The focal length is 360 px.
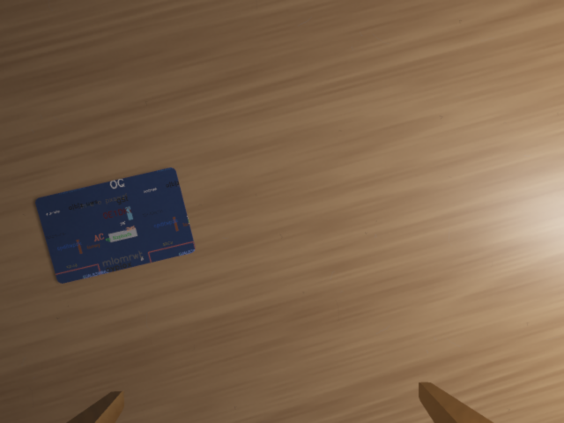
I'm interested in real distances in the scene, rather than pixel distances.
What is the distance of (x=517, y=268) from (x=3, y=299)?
0.325 metres

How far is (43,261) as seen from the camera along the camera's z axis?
0.218m

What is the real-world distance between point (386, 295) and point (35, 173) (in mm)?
229

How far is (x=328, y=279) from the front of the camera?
0.746 feet

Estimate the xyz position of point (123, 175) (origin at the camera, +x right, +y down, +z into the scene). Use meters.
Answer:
(-0.096, -0.022, 0.217)

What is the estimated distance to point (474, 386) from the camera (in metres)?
0.237

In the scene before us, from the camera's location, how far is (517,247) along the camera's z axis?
0.761 feet

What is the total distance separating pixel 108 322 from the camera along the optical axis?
222 millimetres

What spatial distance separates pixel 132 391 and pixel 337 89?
229 mm

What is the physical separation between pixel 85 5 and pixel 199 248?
0.158m

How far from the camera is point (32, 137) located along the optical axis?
213 millimetres

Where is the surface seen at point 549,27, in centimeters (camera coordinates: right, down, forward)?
(16.8, -11.5, 22.4)

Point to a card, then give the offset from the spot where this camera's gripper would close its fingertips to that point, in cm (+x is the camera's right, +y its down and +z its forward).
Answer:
(115,225), offset (-9.9, -4.9, 10.5)

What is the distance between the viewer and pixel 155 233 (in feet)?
0.720

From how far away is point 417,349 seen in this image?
233 mm
